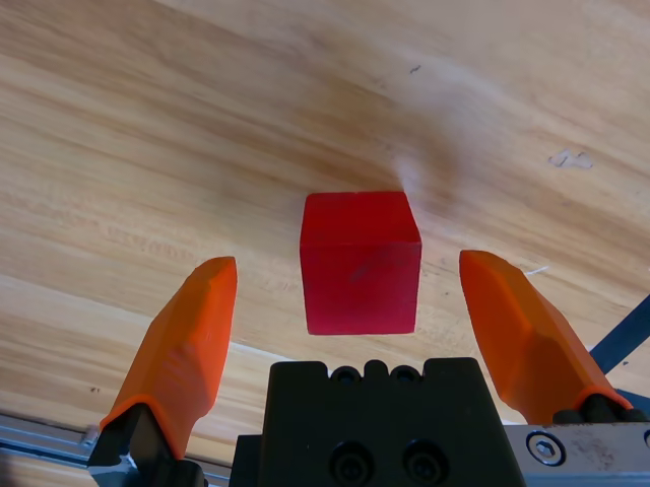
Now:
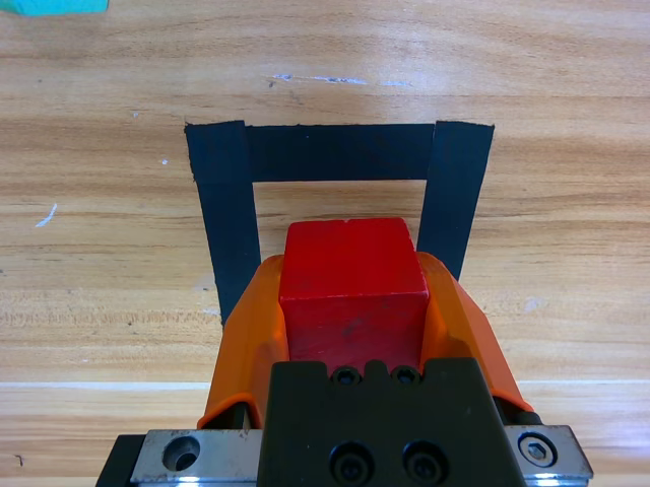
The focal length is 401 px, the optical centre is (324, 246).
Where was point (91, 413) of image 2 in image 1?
hidden
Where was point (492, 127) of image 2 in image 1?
out of view
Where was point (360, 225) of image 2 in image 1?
moved
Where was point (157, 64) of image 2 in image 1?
out of view
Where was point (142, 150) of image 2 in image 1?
[646, 257]
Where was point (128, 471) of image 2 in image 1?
on the gripper
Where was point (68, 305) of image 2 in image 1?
[464, 333]
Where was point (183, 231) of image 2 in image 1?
[608, 314]
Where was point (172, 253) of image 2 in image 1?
[584, 324]
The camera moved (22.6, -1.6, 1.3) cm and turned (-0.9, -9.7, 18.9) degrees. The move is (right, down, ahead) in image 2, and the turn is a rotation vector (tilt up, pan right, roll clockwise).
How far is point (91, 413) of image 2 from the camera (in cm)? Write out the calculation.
In image 1: hidden, so can't triangulate
Estimated depth ≈ 21.5 cm
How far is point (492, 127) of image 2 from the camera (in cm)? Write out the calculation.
In image 1: out of view, so can't triangulate
Estimated depth ≈ 13.2 cm
